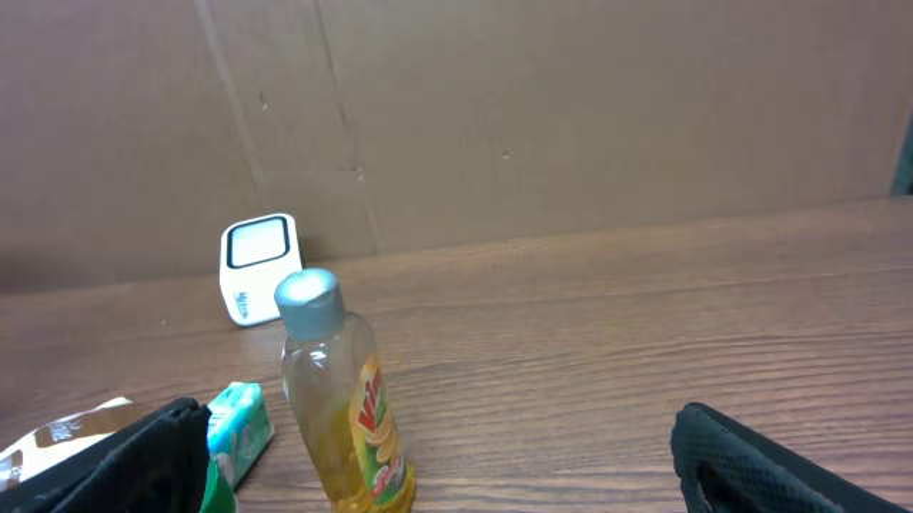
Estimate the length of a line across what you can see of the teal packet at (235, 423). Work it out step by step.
Real size ~ 5.8 cm
Edges: (225, 389), (249, 467)
Size in pixels = sqrt((249 - 225)**2 + (467 - 389)**2) = 82 px
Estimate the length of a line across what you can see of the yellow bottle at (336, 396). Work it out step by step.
Real size ~ 4.8 cm
Edges: (293, 410), (384, 382)
Size in pixels = sqrt((384 - 293)**2 + (410 - 382)**2) = 95 px
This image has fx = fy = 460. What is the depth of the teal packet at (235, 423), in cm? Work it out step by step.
Distance = focal length * real size / size in pixels = 460 * 5.8 / 82 = 32.5 cm
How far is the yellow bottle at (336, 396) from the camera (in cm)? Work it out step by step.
Distance = focal length * real size / size in pixels = 460 * 4.8 / 95 = 23.2 cm
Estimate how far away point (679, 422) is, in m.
0.09
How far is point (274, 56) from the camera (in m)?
0.56
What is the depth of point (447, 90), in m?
0.56
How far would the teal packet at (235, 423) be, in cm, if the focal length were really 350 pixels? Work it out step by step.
Distance = focal length * real size / size in pixels = 350 * 5.8 / 82 = 24.8 cm
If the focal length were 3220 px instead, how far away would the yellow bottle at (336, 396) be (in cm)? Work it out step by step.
Distance = focal length * real size / size in pixels = 3220 * 4.8 / 95 = 162.7 cm
